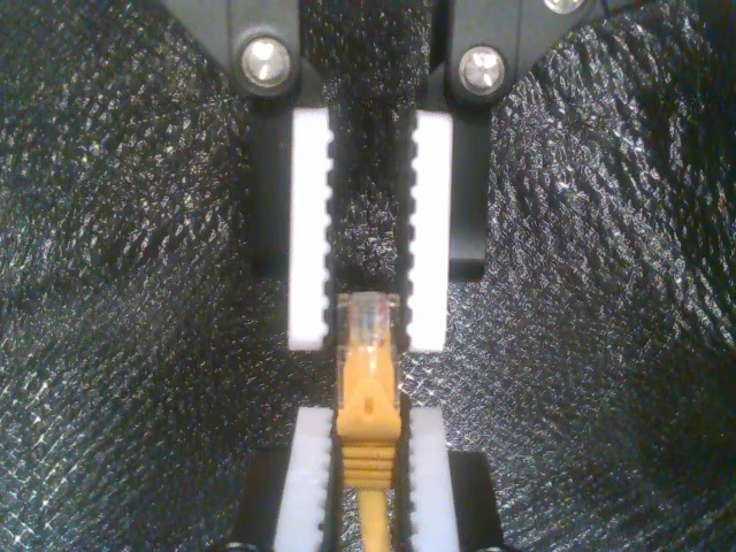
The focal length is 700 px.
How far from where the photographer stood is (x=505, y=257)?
430 millimetres

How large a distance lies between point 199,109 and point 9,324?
16.9 centimetres

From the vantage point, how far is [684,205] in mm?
437

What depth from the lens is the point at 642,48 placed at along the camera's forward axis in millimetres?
436

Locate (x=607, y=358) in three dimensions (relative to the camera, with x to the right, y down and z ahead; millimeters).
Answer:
(142, 52, 432)

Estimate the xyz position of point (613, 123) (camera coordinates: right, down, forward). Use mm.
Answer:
(146, -93, 435)

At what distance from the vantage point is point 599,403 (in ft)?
1.411

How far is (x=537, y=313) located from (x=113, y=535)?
11.20 inches

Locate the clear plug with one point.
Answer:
(368, 316)

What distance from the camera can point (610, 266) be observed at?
43.3 cm

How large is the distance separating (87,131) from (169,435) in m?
0.187

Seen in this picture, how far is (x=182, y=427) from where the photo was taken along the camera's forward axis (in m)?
0.417

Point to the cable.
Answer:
(368,403)

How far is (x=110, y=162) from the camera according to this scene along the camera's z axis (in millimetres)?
419

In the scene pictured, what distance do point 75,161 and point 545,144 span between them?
11.15 inches

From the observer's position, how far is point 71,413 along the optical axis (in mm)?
416
